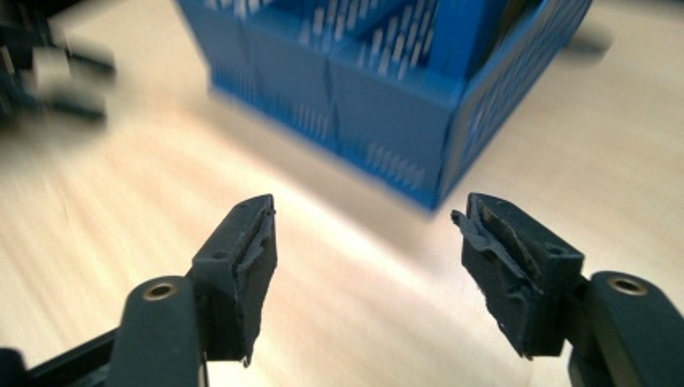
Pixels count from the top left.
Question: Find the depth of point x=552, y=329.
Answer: around 7.0 cm

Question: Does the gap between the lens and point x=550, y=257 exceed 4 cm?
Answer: yes

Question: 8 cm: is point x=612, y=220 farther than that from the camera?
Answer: yes

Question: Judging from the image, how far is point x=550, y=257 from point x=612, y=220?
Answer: around 19.3 cm

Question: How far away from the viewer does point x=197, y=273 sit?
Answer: around 6.9 cm

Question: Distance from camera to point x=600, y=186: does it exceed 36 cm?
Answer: no

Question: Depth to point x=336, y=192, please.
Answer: around 24.8 cm

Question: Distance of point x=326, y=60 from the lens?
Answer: around 19.8 cm

